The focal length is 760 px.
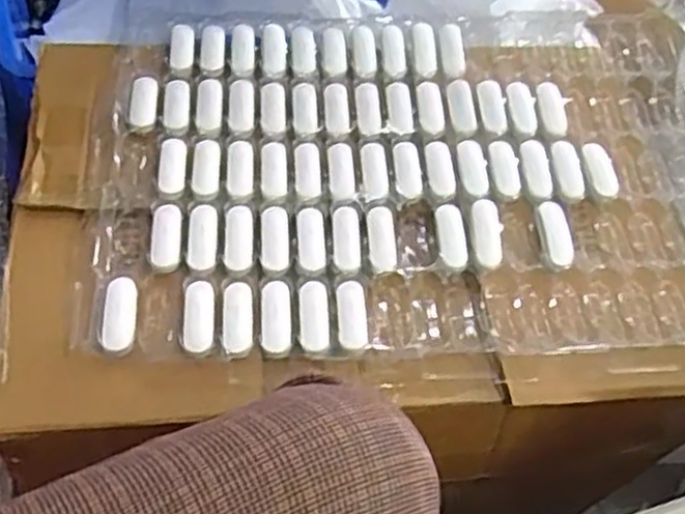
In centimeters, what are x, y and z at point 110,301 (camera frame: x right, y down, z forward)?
(-18.2, 3.5, 59.2)

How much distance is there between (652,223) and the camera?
0.70 meters

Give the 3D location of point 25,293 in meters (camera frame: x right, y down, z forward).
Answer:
(-0.259, 0.030, 0.615)

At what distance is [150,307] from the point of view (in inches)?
24.07

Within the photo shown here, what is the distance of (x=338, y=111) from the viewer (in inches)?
28.81

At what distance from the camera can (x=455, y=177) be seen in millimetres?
701

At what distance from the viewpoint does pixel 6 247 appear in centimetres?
63.6

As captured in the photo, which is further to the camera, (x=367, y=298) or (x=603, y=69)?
(x=603, y=69)

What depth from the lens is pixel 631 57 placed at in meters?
0.81

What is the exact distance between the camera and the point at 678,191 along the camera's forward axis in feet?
2.37

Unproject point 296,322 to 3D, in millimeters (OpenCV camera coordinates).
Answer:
(-36, 52, 604)

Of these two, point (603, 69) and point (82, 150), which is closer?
point (82, 150)

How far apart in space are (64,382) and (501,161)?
426mm

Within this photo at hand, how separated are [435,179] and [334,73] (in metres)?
0.16

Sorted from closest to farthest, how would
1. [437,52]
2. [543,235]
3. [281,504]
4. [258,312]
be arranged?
[281,504] < [258,312] < [543,235] < [437,52]

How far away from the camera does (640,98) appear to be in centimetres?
78.1

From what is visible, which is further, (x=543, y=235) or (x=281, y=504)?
(x=543, y=235)

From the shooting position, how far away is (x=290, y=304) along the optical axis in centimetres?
62.2

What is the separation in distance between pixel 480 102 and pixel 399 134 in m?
0.09

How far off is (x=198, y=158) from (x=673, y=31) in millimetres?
524

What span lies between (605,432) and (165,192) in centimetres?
44.1

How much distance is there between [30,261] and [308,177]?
0.25m

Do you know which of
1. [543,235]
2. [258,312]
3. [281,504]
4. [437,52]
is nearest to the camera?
[281,504]
